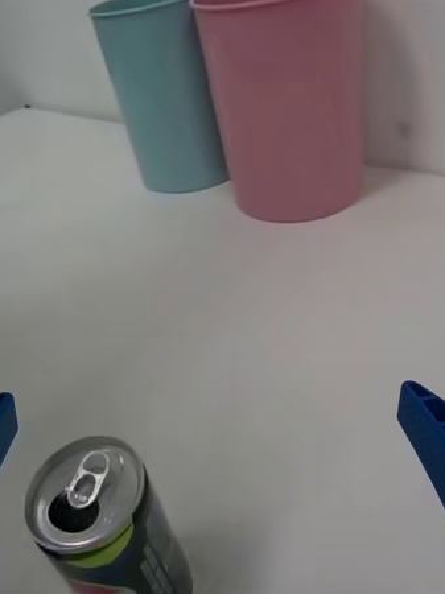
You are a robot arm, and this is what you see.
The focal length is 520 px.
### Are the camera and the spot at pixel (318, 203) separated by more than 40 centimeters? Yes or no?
yes

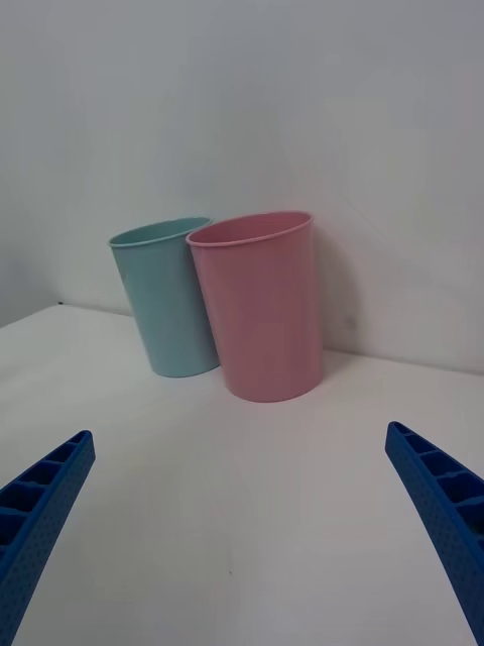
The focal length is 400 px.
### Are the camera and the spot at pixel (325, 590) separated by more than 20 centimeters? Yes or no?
yes

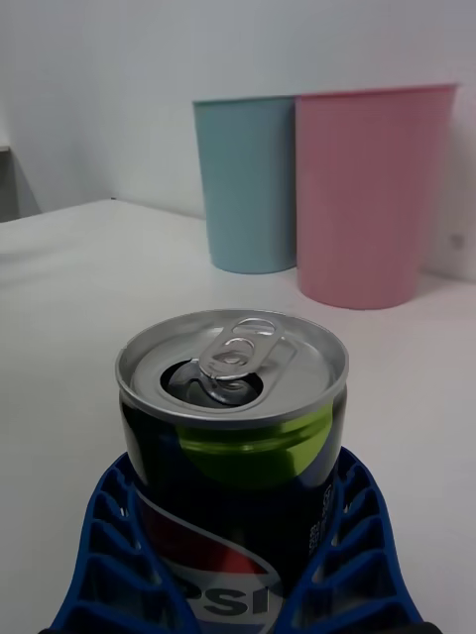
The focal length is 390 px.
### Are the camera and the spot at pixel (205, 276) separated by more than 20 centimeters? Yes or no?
yes

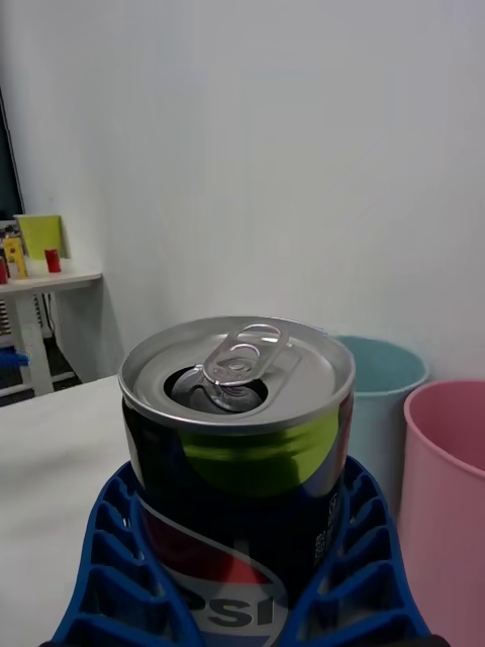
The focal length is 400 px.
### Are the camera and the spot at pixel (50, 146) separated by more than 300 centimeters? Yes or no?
no

